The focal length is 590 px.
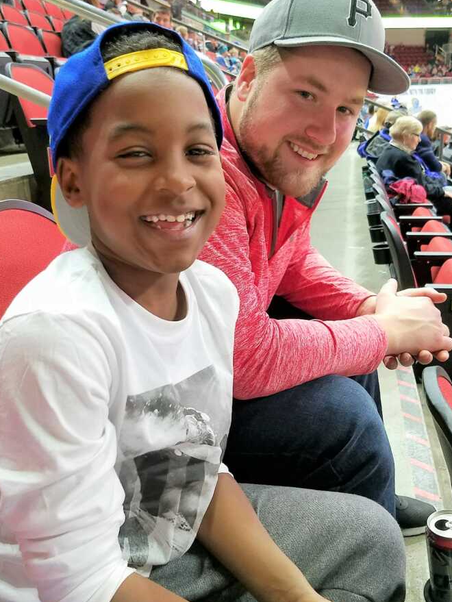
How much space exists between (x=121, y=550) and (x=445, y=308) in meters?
2.16

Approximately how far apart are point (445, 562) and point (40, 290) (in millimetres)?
702

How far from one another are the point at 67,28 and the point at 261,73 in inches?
142

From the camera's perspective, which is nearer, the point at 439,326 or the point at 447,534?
the point at 447,534

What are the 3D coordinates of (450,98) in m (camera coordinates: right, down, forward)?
(5.28, -4.75, 13.71)

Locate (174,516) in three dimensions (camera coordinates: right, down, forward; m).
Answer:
(-0.06, 0.26, 0.72)

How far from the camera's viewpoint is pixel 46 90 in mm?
2670

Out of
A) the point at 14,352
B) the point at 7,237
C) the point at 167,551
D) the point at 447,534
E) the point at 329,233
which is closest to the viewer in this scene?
the point at 14,352

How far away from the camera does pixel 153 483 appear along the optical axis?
70cm

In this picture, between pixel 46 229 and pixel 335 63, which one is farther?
pixel 46 229

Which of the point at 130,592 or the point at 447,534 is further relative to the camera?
the point at 447,534

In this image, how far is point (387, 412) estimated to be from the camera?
5.99 ft

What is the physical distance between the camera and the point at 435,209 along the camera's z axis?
4546 millimetres

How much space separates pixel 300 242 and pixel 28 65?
1.97 metres

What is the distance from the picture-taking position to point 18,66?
256 cm

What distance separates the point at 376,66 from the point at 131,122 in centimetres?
59

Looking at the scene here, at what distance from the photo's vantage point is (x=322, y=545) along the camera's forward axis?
0.77m

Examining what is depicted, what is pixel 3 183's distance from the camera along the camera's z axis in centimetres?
231

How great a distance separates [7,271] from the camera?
41.1 inches

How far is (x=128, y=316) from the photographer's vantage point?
0.65 metres

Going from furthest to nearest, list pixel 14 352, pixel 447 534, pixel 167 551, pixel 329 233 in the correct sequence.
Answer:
pixel 329 233 > pixel 447 534 > pixel 167 551 > pixel 14 352

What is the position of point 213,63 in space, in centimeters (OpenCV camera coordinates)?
(-4, -80, 197)

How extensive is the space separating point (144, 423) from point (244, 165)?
0.53 meters
